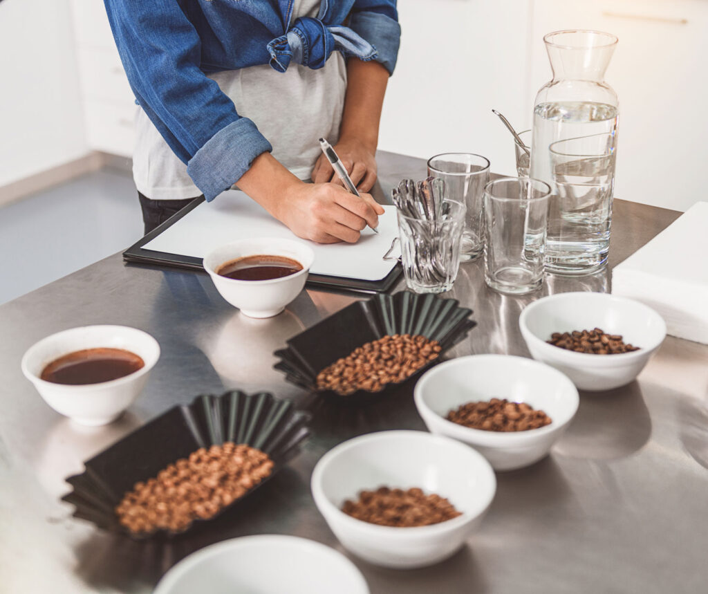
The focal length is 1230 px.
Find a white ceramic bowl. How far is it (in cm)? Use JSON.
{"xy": [403, 472], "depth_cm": 98.1}
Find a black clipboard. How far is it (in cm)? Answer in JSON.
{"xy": [198, 266], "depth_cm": 136.3}
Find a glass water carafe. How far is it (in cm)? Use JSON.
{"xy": [566, 122], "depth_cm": 129.4}
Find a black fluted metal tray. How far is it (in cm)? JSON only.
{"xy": [182, 441], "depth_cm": 101.4}
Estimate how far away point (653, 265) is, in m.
1.215
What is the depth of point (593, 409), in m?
1.093
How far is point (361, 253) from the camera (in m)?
1.380
